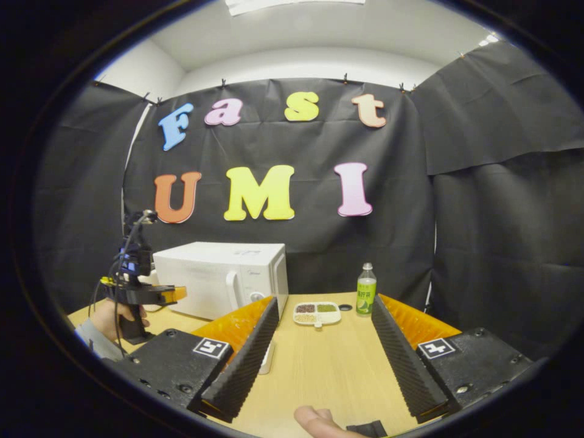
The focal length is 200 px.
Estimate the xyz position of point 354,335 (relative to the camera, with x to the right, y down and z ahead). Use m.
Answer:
(0.167, 0.382, 0.444)

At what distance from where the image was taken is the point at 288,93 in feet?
3.048

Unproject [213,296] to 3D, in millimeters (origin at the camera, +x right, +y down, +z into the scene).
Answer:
(-251, 267, 525)

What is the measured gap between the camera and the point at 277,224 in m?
0.925

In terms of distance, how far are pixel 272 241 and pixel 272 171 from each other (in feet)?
1.259

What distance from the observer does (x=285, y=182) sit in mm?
931

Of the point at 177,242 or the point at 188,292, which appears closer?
the point at 188,292

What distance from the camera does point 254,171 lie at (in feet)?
3.082

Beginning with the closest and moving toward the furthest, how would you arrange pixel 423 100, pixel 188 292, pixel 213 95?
pixel 188 292 → pixel 423 100 → pixel 213 95

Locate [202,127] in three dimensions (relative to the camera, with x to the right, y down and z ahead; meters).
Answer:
(-0.548, -0.603, 0.938)

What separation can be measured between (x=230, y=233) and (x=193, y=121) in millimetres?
804

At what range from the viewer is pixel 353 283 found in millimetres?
877

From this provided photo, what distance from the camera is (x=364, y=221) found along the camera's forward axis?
0.883 metres

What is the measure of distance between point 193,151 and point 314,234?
0.846m

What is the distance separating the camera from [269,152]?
0.936 m

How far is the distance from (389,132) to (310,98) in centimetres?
49.8

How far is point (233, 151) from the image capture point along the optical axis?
94.6 cm

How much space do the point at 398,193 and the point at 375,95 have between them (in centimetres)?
72.4

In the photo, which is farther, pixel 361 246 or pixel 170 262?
pixel 361 246

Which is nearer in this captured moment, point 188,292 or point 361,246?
point 188,292

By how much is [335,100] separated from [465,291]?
1319 millimetres

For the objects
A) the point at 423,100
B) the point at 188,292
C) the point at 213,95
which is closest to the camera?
the point at 188,292

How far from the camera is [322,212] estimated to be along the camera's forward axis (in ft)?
2.961
